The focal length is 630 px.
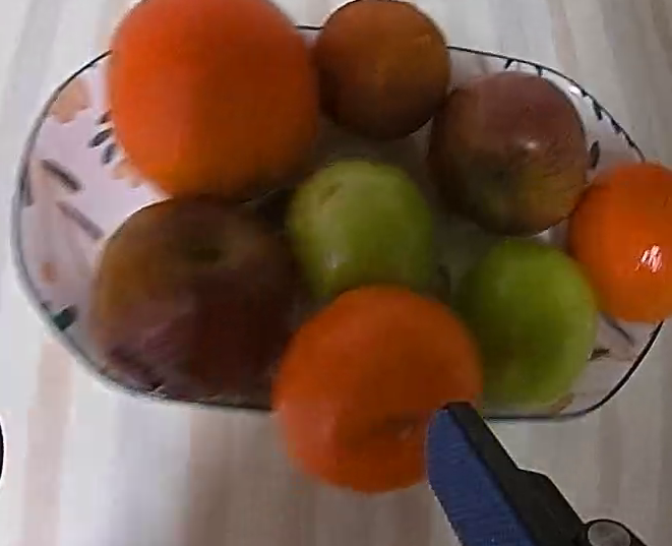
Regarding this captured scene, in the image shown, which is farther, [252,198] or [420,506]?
[420,506]

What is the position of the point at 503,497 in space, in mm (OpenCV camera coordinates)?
(27, 35, 91)

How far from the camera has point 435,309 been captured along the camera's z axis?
18.1 cm

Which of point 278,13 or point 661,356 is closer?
point 278,13

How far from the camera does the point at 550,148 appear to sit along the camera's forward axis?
8.51 inches

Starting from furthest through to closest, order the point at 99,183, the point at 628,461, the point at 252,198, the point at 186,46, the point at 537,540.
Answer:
the point at 628,461, the point at 99,183, the point at 252,198, the point at 186,46, the point at 537,540

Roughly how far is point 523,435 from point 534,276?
0.08 meters

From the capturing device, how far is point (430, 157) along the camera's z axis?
237 millimetres

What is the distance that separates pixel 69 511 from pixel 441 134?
0.20 metres

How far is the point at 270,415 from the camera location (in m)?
0.24

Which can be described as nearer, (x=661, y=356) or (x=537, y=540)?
(x=537, y=540)

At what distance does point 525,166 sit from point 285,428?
123 millimetres

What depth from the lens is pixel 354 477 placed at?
173 mm

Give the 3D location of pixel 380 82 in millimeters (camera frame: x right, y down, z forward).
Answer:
(17, -67, 214)

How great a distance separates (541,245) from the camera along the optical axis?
22.1cm

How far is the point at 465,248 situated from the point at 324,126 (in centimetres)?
7.8

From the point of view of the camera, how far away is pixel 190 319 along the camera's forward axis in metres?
0.17

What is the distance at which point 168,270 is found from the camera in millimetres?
176

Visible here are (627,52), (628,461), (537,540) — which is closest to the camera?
(537,540)

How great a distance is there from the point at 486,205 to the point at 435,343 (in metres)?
0.07

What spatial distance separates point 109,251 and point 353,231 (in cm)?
7.6

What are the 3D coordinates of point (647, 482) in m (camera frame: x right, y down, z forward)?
(0.151, 0.098, 0.259)

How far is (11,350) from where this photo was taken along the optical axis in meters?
0.22
